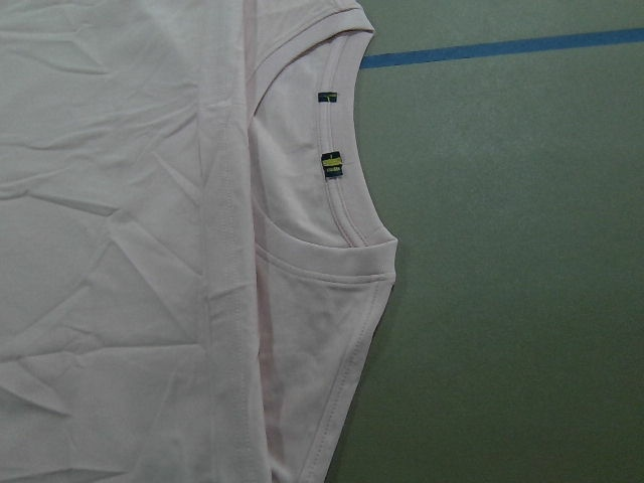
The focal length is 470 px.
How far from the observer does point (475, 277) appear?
0.257 meters

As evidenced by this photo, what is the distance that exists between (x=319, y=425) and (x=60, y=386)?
15.5 centimetres

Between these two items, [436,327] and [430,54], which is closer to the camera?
[436,327]

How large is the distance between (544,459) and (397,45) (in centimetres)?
25.9

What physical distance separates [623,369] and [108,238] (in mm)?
303

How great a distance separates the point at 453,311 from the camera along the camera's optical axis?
0.253 m

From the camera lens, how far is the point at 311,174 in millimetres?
292

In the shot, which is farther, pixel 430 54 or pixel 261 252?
pixel 430 54

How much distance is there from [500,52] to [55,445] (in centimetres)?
35.7

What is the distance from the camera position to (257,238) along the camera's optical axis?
284 mm

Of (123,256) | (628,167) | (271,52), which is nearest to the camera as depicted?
(628,167)

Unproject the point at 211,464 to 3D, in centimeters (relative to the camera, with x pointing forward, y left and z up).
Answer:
(24.6, 5.9, -11.9)

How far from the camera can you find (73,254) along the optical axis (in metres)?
0.300

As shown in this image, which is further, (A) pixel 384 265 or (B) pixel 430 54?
(B) pixel 430 54

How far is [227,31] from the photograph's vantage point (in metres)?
0.338

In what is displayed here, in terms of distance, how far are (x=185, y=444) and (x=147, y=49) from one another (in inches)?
10.79

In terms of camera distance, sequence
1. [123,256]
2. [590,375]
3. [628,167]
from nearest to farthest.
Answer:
[590,375], [628,167], [123,256]

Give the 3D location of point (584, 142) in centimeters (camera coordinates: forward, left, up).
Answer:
(27.1, -15.2, 5.7)

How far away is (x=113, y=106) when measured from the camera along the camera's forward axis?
0.333 meters

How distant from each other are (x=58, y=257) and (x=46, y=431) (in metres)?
0.106

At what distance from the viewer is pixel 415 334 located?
0.252 meters

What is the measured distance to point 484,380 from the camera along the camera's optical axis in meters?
0.239

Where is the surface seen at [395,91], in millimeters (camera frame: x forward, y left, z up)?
(302, -47, 97)
